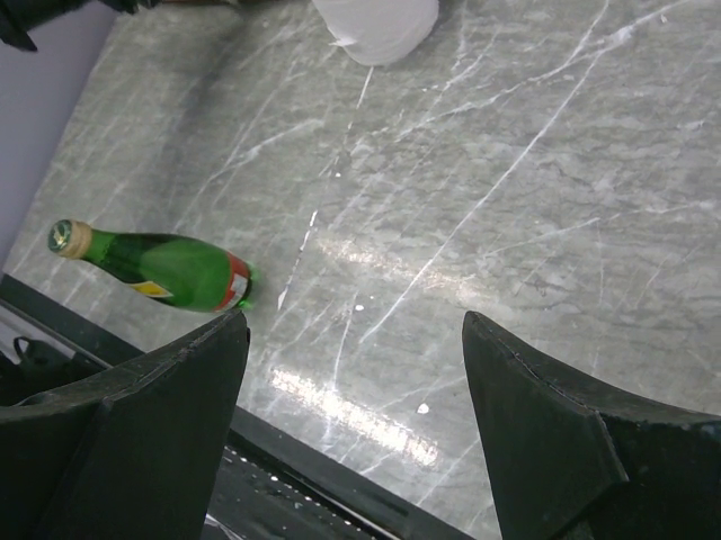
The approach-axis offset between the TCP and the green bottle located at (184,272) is 16.1 centimetres.
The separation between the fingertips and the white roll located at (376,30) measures 37.1 centimetres.
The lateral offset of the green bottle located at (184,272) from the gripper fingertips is 15.8 centimetres left.
